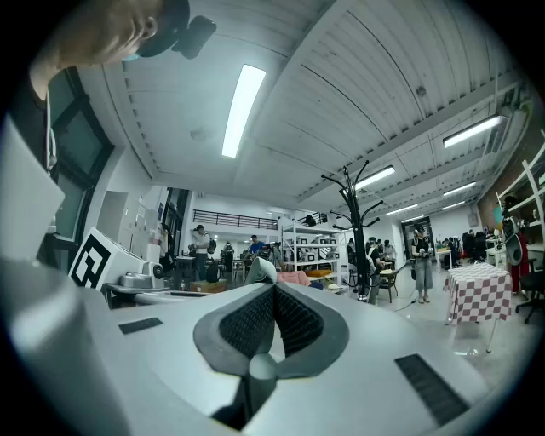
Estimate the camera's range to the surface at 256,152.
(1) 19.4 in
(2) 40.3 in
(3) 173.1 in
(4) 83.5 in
4

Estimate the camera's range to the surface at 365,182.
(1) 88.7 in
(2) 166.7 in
1

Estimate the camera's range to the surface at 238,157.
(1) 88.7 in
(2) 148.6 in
1

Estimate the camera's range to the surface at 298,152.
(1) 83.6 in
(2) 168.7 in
1

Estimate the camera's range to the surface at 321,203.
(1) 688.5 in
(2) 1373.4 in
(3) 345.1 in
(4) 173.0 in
4

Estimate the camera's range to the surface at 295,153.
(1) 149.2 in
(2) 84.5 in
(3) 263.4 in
2

